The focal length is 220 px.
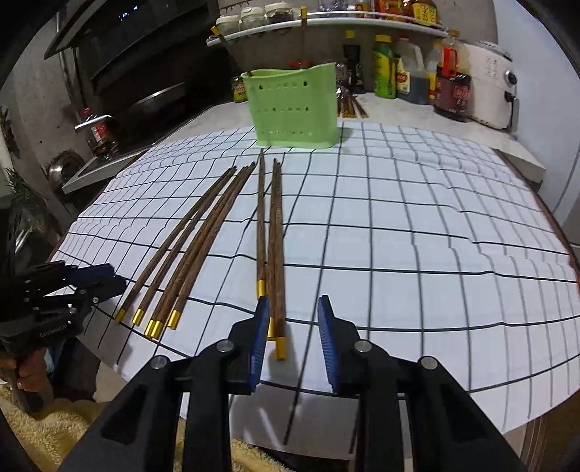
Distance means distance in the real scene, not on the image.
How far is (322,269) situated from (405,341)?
0.279 ft

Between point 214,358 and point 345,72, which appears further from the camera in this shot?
point 345,72

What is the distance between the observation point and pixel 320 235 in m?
0.202

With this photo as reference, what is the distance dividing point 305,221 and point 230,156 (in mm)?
215

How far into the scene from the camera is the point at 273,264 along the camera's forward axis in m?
0.184

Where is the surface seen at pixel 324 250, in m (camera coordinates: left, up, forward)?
(-0.026, -0.002, 0.189)

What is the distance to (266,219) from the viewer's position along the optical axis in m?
0.226

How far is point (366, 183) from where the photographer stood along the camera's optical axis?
24.9cm

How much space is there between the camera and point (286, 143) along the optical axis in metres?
0.343

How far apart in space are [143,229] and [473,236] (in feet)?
1.288

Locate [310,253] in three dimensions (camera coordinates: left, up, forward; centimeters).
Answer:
(-1.5, -0.5, 18.9)

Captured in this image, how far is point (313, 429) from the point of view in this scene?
0.332 ft

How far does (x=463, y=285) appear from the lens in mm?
142

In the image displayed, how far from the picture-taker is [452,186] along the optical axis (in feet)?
0.754

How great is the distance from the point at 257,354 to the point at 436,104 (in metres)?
0.733

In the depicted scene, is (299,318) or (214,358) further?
(299,318)

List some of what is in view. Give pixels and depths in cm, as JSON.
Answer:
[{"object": "upright green holder", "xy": [293, 109], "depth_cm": 29.1}, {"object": "table", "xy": [417, 235], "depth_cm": 18.5}]

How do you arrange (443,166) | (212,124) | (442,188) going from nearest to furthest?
(442,188), (443,166), (212,124)
